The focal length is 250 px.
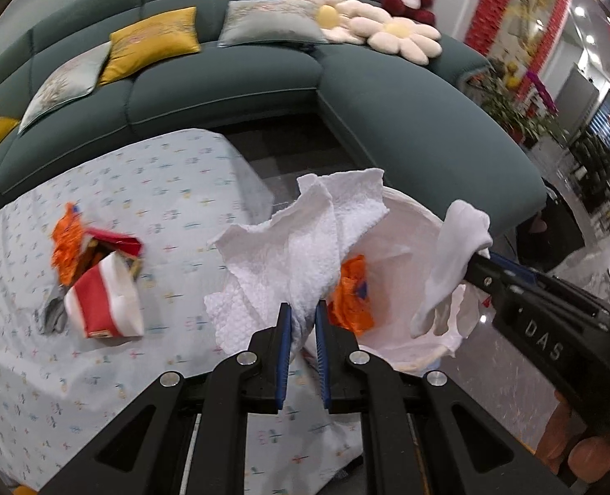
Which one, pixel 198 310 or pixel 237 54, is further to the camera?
pixel 237 54

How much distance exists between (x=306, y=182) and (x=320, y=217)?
2.2 centimetres

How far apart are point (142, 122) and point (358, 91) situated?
70.6cm

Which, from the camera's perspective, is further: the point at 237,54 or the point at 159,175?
the point at 237,54

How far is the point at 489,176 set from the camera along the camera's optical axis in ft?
1.79

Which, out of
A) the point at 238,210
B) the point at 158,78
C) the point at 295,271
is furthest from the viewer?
the point at 158,78

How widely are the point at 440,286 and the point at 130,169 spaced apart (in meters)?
0.45

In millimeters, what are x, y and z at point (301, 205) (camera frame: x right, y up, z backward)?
(-2, 24, -144)

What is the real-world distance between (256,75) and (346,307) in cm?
77.7

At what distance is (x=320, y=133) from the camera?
3.750ft

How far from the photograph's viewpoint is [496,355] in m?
0.70

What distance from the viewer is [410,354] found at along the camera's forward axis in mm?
254

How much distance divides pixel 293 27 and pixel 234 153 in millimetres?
769

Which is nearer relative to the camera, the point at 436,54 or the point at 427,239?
the point at 427,239

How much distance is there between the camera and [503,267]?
0.11m

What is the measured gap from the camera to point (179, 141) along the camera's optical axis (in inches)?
15.01

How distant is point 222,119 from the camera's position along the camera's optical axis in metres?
0.80

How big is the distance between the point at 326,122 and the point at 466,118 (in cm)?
54.2

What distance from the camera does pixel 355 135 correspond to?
2.207 feet

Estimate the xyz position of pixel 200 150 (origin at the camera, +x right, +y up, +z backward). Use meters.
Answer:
(-0.174, 0.161, -0.373)

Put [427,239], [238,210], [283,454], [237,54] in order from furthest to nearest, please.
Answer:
[237,54]
[427,239]
[238,210]
[283,454]

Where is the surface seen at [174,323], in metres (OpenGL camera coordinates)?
(-0.138, -0.081, -0.237)

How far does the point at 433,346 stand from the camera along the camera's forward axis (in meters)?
0.24
